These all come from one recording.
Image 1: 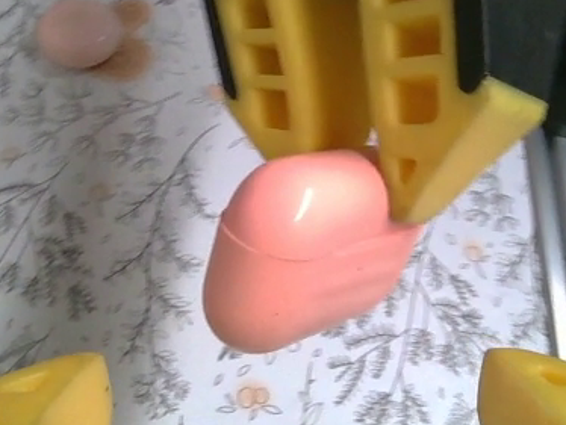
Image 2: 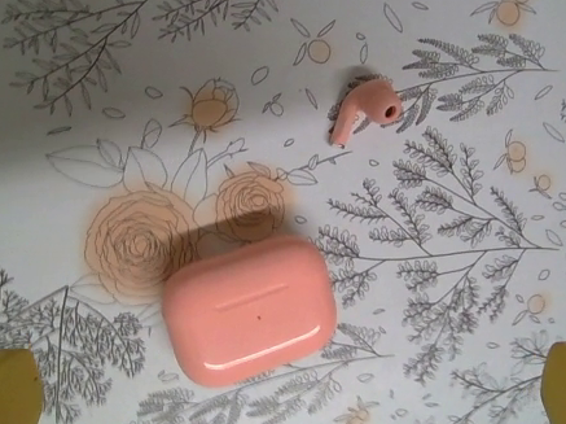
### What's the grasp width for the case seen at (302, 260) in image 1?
Something like 4.1 cm.

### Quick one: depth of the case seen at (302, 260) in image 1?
About 11.2 cm.

